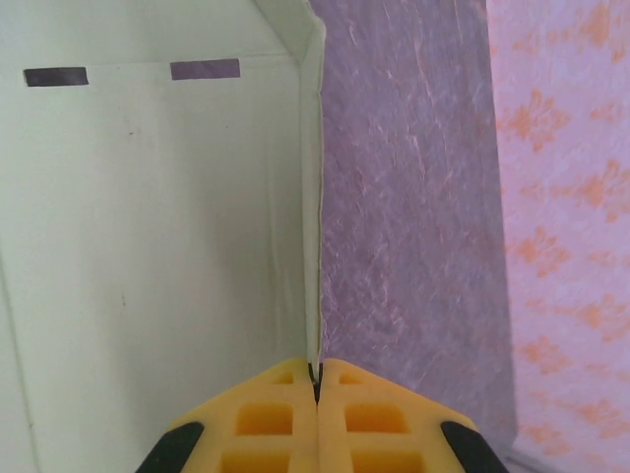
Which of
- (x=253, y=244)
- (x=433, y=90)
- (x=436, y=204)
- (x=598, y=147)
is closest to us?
(x=253, y=244)

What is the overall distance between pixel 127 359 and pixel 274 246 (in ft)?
0.277

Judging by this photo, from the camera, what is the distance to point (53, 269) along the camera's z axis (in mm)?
133

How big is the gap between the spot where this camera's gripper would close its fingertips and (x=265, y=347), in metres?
0.109

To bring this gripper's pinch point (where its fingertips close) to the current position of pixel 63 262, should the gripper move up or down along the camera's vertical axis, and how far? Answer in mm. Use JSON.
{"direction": "up", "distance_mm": 25}

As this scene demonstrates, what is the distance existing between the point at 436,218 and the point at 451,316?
10.3 centimetres

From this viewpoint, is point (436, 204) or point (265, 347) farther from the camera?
point (436, 204)

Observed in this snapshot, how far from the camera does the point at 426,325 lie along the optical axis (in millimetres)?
334

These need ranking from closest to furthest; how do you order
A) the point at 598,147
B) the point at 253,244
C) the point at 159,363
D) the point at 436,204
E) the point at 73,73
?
the point at 73,73, the point at 159,363, the point at 253,244, the point at 436,204, the point at 598,147

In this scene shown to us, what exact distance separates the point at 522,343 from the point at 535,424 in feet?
0.445

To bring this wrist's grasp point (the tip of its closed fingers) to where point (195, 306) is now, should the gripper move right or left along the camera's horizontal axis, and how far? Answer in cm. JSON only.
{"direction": "left", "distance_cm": 5.5}

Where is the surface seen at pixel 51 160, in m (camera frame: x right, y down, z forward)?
(-0.092, -0.025, 0.131)

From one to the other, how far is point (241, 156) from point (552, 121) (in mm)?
324

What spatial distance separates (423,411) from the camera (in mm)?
67

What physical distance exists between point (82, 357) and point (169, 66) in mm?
119

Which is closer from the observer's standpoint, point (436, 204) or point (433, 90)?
point (433, 90)

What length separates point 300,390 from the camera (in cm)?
7.5

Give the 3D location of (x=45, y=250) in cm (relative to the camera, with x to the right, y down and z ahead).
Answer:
(-9.4, 0.6, 13.1)

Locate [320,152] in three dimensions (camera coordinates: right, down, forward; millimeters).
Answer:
(1, -47, 223)

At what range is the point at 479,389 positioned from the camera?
0.435m

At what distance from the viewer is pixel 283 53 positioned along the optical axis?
19.7 centimetres

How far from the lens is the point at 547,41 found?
13.44 inches

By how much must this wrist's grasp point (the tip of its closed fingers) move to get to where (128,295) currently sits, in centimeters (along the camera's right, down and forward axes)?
(-7.5, -1.1, 5.7)

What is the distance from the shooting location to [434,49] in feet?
0.989

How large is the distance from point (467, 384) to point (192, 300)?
0.347 metres

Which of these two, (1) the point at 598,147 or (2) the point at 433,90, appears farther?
(1) the point at 598,147

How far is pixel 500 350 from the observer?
0.469 m
